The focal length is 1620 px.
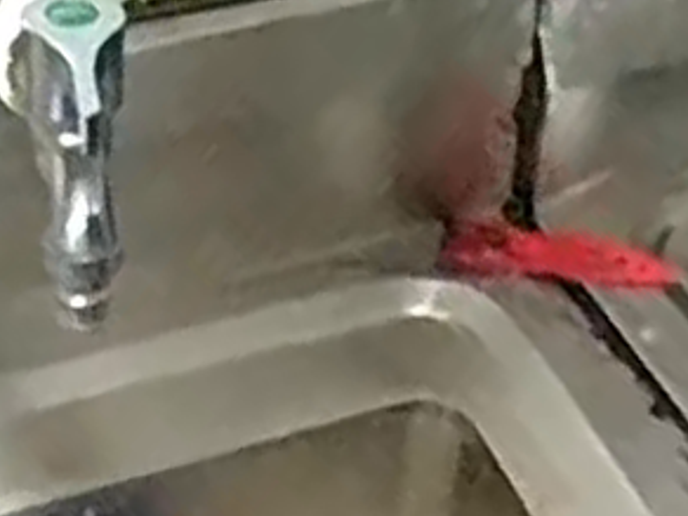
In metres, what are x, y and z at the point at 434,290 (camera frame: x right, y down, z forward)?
(0.041, 0.015, 0.733)

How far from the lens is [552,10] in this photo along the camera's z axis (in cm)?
71.7

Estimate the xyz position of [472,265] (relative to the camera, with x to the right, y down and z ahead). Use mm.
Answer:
(59, 3, 760)

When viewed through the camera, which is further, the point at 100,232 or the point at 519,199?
the point at 519,199

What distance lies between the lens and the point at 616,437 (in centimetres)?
67.5

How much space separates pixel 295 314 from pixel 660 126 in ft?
0.657

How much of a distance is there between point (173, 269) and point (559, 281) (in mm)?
176

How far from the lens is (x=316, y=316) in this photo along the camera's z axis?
0.689 metres

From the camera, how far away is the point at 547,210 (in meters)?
0.760

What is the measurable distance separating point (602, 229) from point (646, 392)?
94 mm

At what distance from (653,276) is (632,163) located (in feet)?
0.192

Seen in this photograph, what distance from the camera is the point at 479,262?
0.759 m

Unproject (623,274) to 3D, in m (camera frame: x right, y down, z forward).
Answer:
(0.124, 0.007, 0.733)

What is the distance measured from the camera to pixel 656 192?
2.524 ft

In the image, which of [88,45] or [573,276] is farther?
[573,276]

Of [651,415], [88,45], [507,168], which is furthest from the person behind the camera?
[507,168]

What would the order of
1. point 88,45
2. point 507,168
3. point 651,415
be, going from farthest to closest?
1. point 507,168
2. point 651,415
3. point 88,45

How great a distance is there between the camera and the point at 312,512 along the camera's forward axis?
0.723 m

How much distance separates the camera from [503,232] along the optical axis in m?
0.761

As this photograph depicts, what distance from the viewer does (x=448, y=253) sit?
2.512 feet

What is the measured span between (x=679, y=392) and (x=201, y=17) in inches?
9.99

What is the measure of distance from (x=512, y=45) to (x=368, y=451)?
189mm

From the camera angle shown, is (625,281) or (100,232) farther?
(625,281)
